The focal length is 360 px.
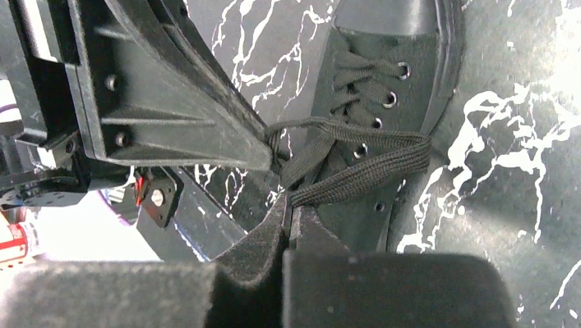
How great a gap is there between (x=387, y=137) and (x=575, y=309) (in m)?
0.143

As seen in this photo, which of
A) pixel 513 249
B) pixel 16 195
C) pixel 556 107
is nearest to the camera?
pixel 556 107

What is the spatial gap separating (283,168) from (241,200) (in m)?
0.167

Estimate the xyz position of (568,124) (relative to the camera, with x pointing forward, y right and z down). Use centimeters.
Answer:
(18.0, 14.9, -2.1)

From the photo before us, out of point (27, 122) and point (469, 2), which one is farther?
point (469, 2)

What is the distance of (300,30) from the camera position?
283 millimetres

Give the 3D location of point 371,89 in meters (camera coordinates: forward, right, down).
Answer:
(0.198, 0.046, -0.042)

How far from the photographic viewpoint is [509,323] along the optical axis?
0.029m

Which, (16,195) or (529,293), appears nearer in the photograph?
(529,293)

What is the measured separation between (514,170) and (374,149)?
84 millimetres

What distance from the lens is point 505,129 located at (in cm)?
20.0

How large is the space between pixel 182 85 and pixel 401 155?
0.100 m

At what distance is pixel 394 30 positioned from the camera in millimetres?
192

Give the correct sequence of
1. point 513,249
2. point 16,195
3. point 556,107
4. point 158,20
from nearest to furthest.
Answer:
point 158,20, point 556,107, point 513,249, point 16,195

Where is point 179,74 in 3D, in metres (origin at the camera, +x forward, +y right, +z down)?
(0.151, -0.046, -0.038)

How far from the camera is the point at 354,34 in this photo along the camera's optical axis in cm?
21.1

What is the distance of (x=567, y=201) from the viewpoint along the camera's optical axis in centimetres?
18.4

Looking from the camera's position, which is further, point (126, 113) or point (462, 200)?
point (462, 200)

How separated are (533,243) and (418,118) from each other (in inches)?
3.89

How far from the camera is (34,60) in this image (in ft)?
0.459

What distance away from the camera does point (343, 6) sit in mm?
219

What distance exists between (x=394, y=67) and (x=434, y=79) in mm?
24

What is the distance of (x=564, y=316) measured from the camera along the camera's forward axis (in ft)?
0.625
